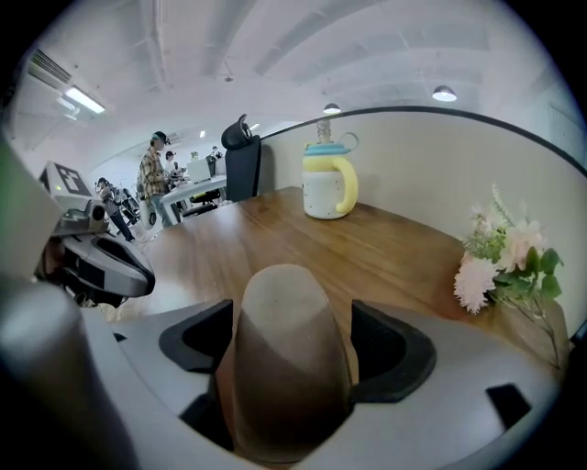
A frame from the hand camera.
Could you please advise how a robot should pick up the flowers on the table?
Grip them gently by the stems so the petals are not crushed.

How far off is the spot at (293, 310) from the spot at (269, 108)? Answer in cm. No need to be exact. Write numbers in words.
Four hundred ninety-six centimetres.

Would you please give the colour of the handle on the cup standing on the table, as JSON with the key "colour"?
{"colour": "yellow"}

Distance of the spot at (209, 177) relative to the spot at (284, 302)? Answer in cm. No need to be exact. Write numbers in words.
One hundred ninety-six centimetres.

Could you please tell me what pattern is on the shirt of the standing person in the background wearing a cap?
A plaid check pattern

Estimate the depth separation of the spot at (209, 177) relative to the spot at (384, 232). Answer in cm. No need to be exact. Write numbers in words.
One hundred thirty-one centimetres.

Which is the far one, the spot at (269, 108) or the spot at (284, 302)?
The spot at (269, 108).

